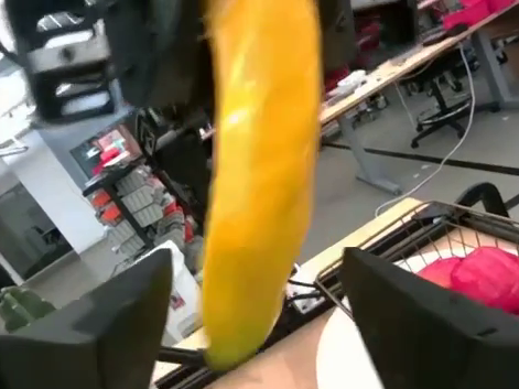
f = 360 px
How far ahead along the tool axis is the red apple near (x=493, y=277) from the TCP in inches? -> around 9.5 in
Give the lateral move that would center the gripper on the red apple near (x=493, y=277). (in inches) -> right 11.4 in
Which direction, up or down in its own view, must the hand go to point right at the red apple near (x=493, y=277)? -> down
